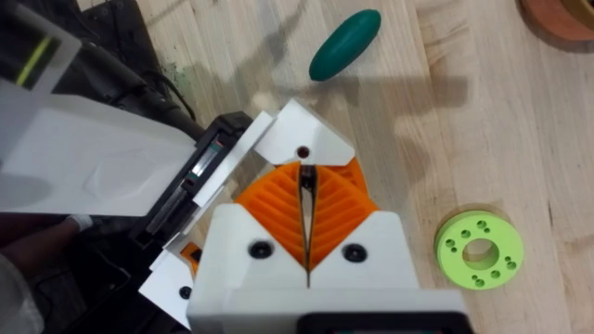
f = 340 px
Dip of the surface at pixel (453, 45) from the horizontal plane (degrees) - 0°
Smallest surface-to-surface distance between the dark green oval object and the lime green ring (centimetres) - 20.1 centimeters
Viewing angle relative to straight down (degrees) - 16°
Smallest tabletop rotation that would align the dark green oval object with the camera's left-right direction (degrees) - 45°
